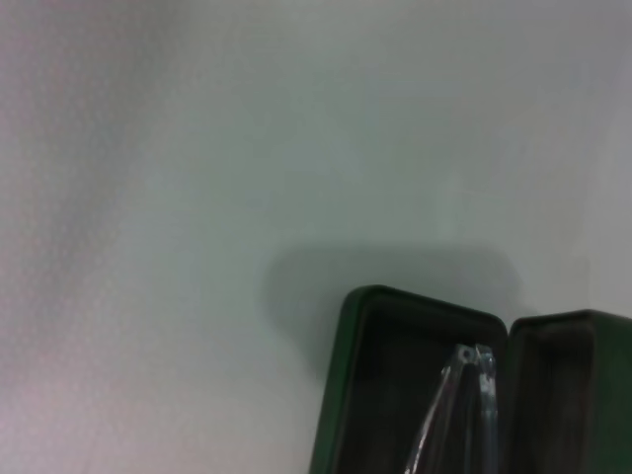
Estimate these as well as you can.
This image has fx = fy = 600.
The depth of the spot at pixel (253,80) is 23 cm.
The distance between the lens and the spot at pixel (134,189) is 21 cm.
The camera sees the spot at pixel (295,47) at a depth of 24 cm.
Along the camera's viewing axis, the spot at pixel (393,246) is 25 cm out.
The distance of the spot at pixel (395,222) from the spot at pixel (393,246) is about 1 cm.
